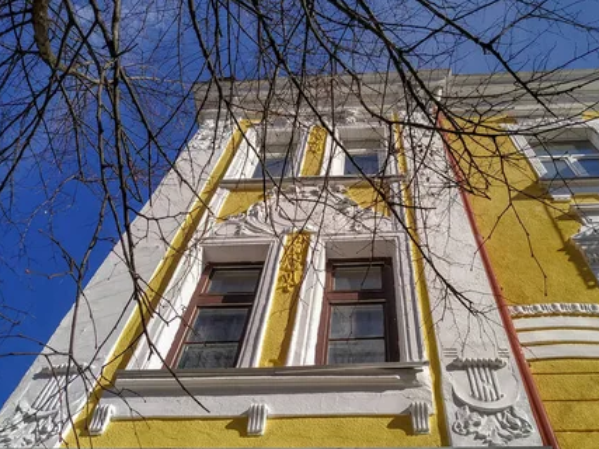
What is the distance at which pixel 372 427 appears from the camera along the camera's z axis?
4394 millimetres

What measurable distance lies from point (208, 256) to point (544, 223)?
4627mm

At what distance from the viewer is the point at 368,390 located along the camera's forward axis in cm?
470

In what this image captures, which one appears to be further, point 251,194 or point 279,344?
point 251,194

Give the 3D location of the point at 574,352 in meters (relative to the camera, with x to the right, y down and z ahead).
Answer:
(2.62, 1.22, 4.89)

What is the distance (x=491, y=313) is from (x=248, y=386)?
2.58 meters

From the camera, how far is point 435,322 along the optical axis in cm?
543

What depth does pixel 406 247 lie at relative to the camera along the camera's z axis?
6719mm

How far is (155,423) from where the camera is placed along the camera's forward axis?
185 inches

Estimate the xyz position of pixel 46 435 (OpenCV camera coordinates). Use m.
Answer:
(-2.14, 1.79, 4.59)

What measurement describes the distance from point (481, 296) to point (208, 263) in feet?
11.9

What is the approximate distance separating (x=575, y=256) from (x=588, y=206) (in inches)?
51.3

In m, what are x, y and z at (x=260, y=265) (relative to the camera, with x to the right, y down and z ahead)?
(-0.52, 0.56, 7.23)

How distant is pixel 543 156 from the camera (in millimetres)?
9666

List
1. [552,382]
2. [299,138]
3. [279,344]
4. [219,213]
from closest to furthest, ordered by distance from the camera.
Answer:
[552,382] < [279,344] < [219,213] < [299,138]

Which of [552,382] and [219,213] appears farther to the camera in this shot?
[219,213]

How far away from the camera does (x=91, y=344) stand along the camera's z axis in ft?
18.6

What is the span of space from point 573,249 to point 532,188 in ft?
6.43

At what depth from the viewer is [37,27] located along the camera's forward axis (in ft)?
11.1

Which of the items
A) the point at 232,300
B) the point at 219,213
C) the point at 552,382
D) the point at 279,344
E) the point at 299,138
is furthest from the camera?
the point at 299,138

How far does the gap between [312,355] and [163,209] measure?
3975mm

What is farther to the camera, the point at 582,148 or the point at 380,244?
the point at 582,148

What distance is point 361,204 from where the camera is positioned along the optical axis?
7976mm
